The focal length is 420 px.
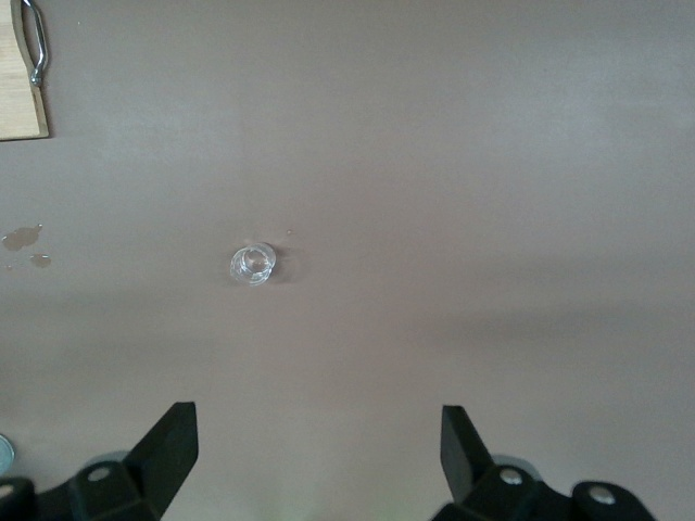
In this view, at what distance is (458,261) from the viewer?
0.570m

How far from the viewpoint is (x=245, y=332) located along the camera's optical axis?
1.948 feet

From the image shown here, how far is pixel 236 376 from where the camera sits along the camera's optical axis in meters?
0.608

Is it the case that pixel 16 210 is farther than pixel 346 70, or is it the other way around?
pixel 16 210

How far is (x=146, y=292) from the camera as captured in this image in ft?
1.913

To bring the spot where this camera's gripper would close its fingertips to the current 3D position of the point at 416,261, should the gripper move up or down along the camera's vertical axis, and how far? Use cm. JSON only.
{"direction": "up", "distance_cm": 6.1}

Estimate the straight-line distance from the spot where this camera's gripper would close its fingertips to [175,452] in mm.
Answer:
55

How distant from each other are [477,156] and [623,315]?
307 millimetres

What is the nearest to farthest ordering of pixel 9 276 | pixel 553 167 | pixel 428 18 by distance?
pixel 428 18, pixel 553 167, pixel 9 276

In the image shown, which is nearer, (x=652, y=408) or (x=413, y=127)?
(x=413, y=127)

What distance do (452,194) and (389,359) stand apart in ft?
0.807

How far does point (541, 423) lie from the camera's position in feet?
2.035

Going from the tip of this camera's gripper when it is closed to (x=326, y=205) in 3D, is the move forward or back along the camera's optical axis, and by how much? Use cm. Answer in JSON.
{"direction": "forward", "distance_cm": 39.3}

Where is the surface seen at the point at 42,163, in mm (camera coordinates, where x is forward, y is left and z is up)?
(548, 404, 130)

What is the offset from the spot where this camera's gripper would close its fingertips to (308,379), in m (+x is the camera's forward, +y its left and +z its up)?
(0.444, 0.049, -0.110)

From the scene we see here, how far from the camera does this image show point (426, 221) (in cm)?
56.0

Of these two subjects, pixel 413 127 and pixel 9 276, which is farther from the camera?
pixel 9 276

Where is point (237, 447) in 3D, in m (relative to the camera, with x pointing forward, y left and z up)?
(0.631, 0.170, -0.280)

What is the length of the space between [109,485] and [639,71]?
0.660 m

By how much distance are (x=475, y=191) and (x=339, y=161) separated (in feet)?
0.598

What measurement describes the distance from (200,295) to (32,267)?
23.6 cm

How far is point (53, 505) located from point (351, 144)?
19.42 inches

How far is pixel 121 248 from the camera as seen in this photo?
57.0 cm

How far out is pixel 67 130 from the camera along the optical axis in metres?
0.539

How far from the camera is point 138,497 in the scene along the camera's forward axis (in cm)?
9.3

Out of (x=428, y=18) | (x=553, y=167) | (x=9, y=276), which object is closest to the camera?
(x=428, y=18)

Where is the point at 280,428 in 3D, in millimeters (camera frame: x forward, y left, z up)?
(625, 103, -248)
